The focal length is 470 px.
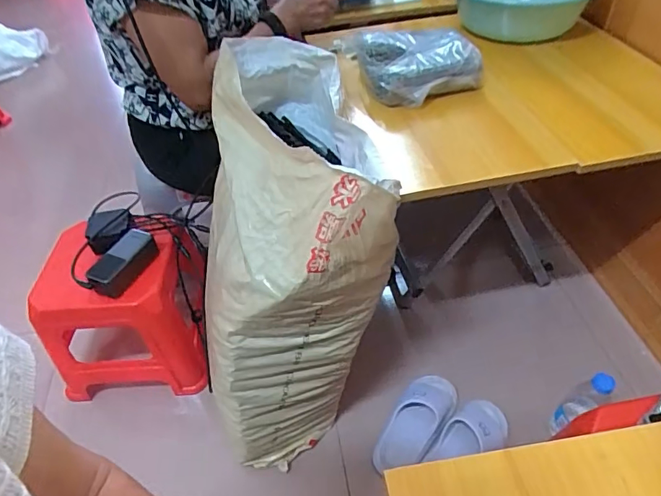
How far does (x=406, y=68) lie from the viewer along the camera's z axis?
0.85 meters

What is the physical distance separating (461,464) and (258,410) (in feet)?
1.49

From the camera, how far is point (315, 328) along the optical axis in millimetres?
675

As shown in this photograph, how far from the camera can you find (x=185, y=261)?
36.75 inches

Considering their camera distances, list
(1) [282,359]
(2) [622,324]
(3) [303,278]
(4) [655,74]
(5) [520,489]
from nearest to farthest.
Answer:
(5) [520,489]
(3) [303,278]
(1) [282,359]
(4) [655,74]
(2) [622,324]

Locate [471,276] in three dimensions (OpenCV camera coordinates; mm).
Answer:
(373, 75, 1255)

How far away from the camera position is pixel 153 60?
2.414ft

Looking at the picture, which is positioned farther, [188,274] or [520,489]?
[188,274]

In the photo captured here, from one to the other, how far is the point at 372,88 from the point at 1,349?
74.1cm

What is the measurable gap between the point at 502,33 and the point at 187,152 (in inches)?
32.82

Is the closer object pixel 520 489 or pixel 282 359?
pixel 520 489

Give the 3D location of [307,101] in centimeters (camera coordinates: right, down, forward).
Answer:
(-4.0, -25.8, 83.4)

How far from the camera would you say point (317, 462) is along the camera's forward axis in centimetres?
89.6

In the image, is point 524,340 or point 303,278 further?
point 524,340

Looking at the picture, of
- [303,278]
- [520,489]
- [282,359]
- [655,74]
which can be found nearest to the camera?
[520,489]

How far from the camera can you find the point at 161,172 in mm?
907

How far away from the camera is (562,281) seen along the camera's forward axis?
1196 millimetres

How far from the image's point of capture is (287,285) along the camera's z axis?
0.57 metres

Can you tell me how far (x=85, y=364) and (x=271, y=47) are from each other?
0.69 meters

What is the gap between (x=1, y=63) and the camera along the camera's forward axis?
5.399ft

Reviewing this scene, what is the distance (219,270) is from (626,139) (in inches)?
29.18

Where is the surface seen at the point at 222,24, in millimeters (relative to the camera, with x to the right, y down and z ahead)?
(-176, -363, 770)

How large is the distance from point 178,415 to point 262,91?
69.0cm
